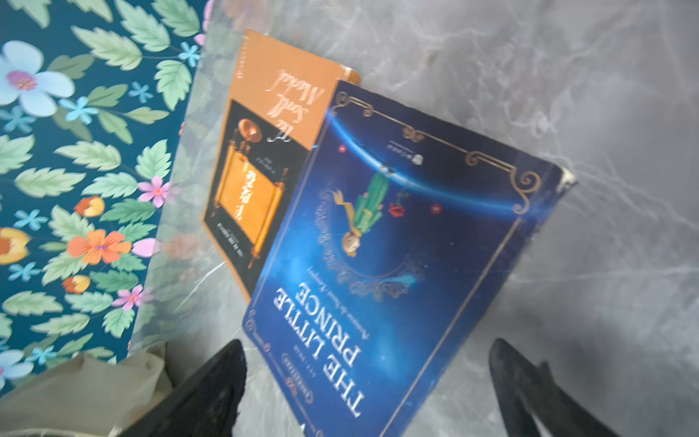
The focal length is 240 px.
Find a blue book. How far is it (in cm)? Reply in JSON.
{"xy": [421, 207], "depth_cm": 13.7}
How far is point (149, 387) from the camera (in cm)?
28.9
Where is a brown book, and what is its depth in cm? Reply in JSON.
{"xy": [285, 81], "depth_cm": 21.9}
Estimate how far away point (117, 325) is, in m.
0.546
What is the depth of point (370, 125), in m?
0.160
